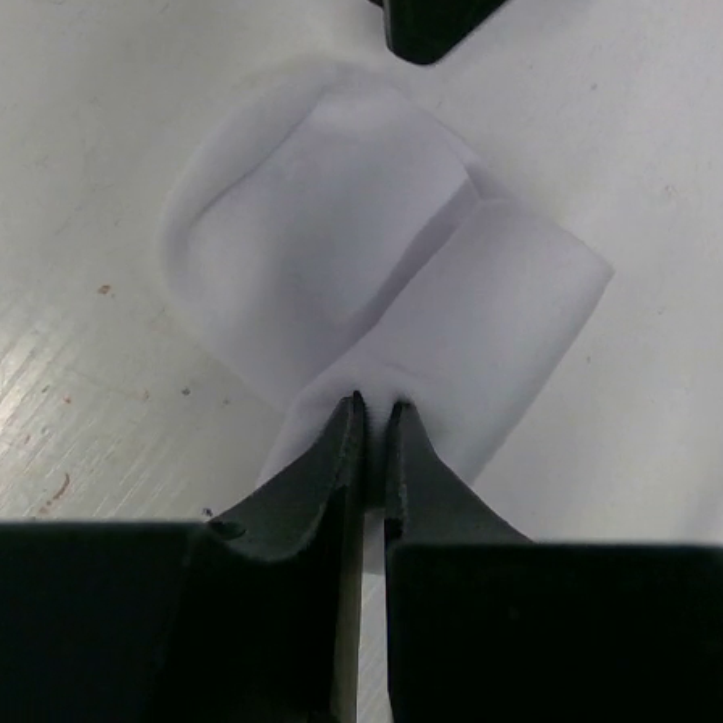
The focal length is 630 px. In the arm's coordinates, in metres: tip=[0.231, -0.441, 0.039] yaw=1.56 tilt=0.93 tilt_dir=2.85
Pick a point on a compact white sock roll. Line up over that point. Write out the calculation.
Compact white sock roll: pixel (342, 247)
Spot straight below the gripper: (352, 403)
Error right in the picture ≈ -0.005 m
Error up in the picture ≈ 0.041 m
Picture right, in the arm's axes = (cos(yaw), sin(yaw)) = (cos(1.56), sin(1.56)) = (0.011, 1.000)
Picture up, in the arm's axes = (-sin(yaw), cos(yaw)) = (-1.000, 0.011)
Move = error right · picture right + error up · picture up = -0.005 · (0.011, 1.000) + 0.041 · (-1.000, 0.011) = (-0.041, -0.005) m
New position = tip + move = (0.231, -0.441) + (-0.041, -0.005) = (0.190, -0.446) m
Length of the move = √((-0.041)² + (-0.005)²) = 0.041 m
Lined up before the move (within 0.02 m)? 0.041 ≥ 0.02, so no
